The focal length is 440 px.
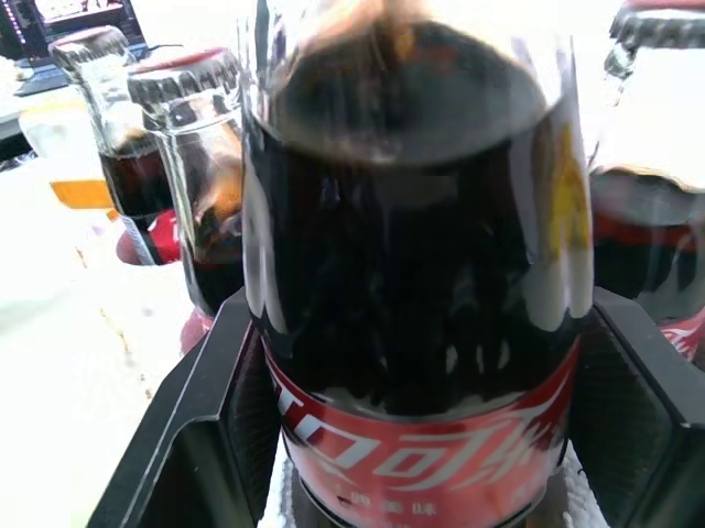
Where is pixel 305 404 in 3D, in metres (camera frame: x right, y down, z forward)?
(-0.006, 0.020, 0.061)

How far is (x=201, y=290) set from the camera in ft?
0.483

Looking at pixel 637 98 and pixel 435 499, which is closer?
pixel 435 499

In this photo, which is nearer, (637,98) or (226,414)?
(226,414)

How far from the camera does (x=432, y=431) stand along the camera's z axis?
0.056 metres

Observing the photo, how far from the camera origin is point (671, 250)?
11.1 centimetres

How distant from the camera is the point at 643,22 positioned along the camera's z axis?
9.6 cm

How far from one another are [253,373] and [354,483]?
0.071 ft

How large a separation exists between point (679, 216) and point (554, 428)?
7.7 cm

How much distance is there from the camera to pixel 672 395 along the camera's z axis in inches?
2.20

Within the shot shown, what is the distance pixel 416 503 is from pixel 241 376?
0.101ft

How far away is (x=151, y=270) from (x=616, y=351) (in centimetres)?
19.0

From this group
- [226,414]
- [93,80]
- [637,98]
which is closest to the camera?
[226,414]

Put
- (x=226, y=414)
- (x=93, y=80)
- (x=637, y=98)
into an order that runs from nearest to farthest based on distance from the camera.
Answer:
(x=226, y=414) → (x=637, y=98) → (x=93, y=80)

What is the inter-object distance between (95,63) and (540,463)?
204 mm

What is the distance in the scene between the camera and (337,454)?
0.202ft

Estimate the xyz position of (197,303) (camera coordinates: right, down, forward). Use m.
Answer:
(-0.052, 0.015, 0.153)

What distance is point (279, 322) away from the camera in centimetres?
6.0

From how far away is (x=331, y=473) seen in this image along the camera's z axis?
0.064 m

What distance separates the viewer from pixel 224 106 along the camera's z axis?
12.0cm

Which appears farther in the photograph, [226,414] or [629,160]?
[629,160]

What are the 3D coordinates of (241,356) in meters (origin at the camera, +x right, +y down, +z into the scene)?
(-0.016, 0.014, 0.065)
